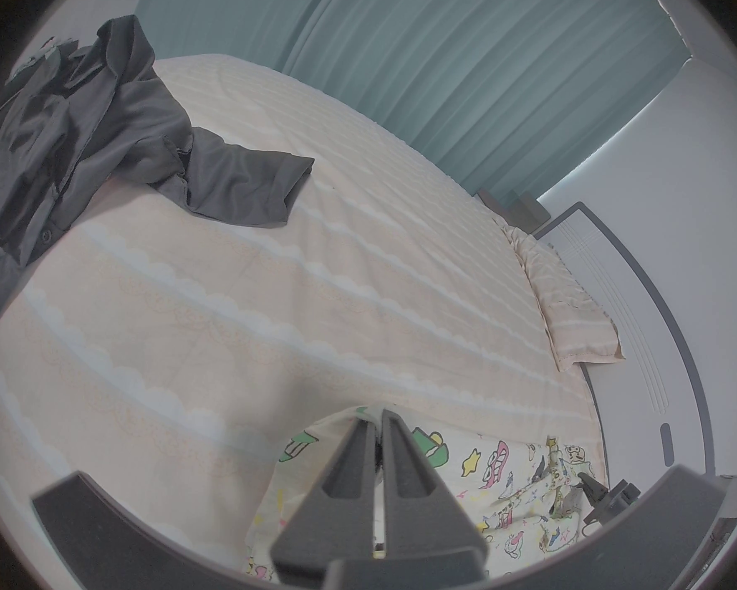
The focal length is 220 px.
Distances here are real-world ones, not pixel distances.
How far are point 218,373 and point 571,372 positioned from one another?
3.071 feet

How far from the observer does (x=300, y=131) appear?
1.211 ft

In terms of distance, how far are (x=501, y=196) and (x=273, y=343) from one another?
5.668 ft

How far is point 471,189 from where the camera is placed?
130.6cm

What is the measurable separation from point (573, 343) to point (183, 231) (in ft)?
2.873

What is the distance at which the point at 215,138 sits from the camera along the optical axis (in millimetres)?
200

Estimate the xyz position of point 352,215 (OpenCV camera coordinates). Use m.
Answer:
(-0.023, -0.110, 0.290)

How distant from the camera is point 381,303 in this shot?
229 millimetres

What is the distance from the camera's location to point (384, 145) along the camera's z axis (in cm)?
63.2

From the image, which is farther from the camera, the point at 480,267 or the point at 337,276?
the point at 480,267

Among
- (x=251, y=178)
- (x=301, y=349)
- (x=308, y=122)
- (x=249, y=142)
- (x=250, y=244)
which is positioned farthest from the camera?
(x=308, y=122)

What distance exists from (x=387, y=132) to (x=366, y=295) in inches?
36.22

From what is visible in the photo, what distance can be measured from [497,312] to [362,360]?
1.087ft

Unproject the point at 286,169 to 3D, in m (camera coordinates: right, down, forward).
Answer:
(-0.094, -0.141, 0.217)

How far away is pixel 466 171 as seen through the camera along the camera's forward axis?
3.942 ft

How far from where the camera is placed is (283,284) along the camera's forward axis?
18.1 cm

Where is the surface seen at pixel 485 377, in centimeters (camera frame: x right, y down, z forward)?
(16.0, 11.2, 25.8)

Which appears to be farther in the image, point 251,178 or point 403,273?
point 403,273

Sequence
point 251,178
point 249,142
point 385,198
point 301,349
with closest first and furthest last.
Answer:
1. point 301,349
2. point 251,178
3. point 249,142
4. point 385,198

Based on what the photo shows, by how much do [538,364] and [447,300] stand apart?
31.4cm

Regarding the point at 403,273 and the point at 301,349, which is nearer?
the point at 301,349

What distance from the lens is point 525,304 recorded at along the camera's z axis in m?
0.526

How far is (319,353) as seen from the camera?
0.542 feet
